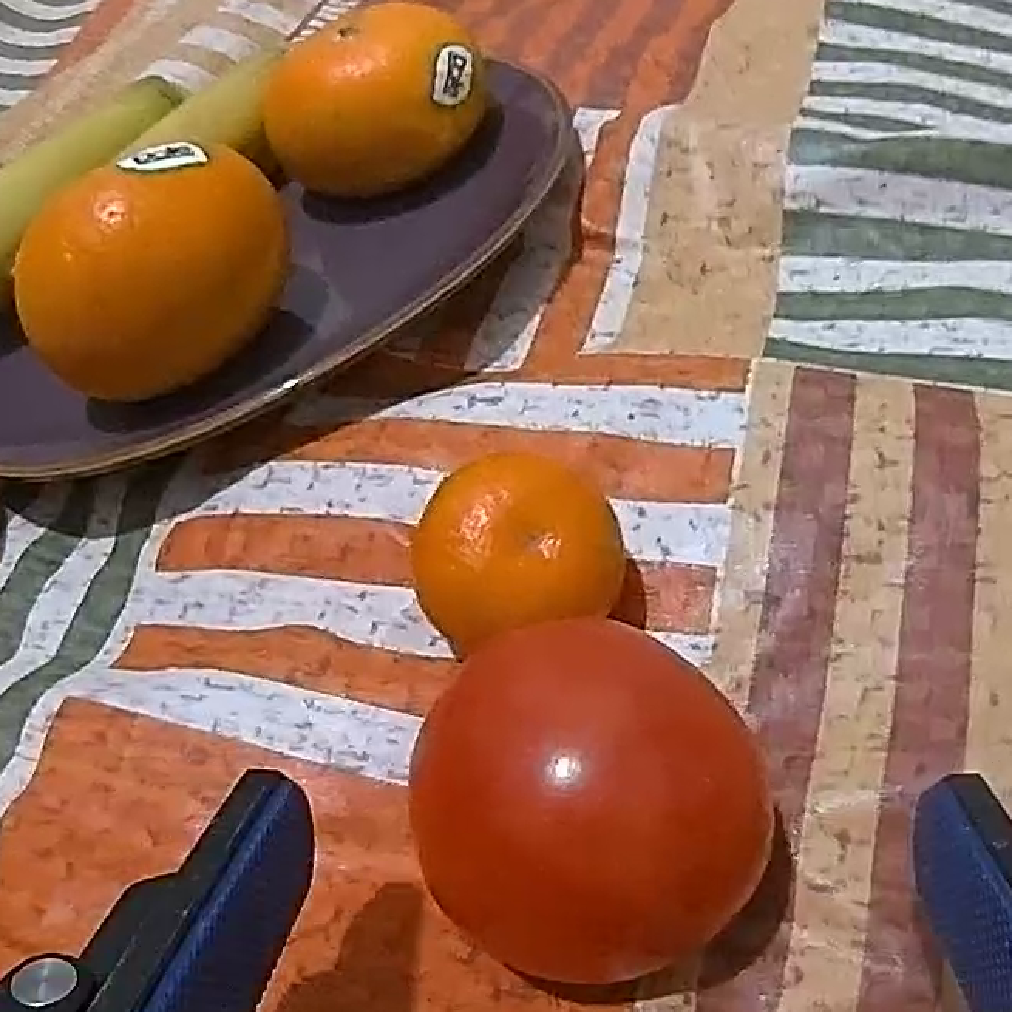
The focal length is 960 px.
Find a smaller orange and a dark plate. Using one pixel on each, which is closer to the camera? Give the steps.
Smaller orange: at (519, 539), depth ≈ 14.6 cm
Dark plate: at (373, 268), depth ≈ 22.9 cm
Comparison: 14.6 < 22.9
Answer: smaller orange
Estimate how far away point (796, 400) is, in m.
0.178
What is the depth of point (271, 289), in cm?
20.1
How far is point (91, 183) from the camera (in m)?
0.178
